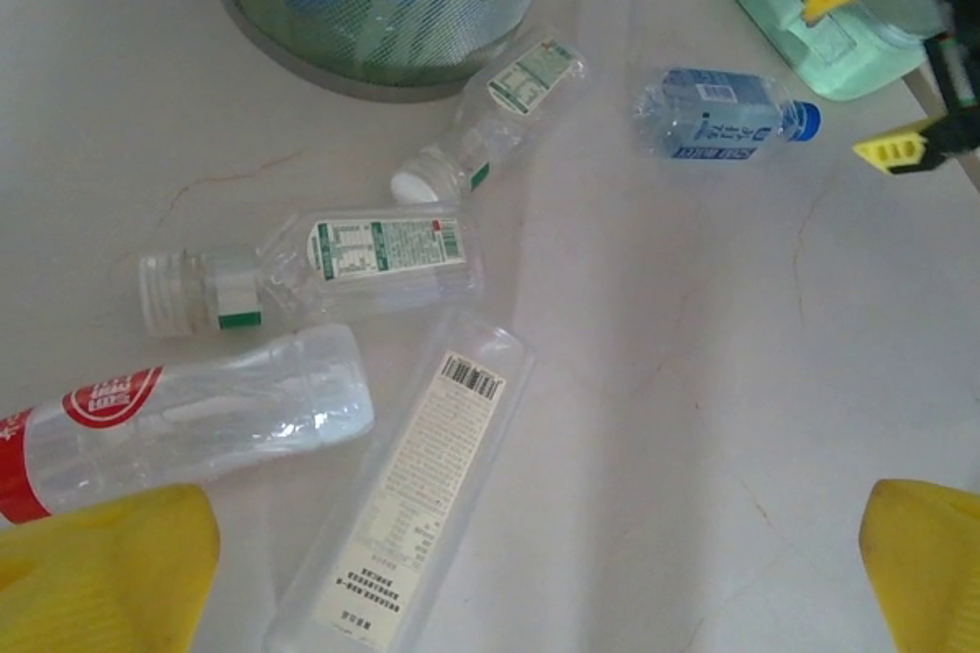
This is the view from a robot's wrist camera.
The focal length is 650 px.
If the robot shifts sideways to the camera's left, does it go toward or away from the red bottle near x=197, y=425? toward
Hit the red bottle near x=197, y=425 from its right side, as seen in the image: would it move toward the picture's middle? no
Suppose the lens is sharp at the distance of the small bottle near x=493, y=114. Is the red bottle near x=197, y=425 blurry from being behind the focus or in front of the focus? in front of the focus
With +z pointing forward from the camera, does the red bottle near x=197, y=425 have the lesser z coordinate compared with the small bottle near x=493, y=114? yes
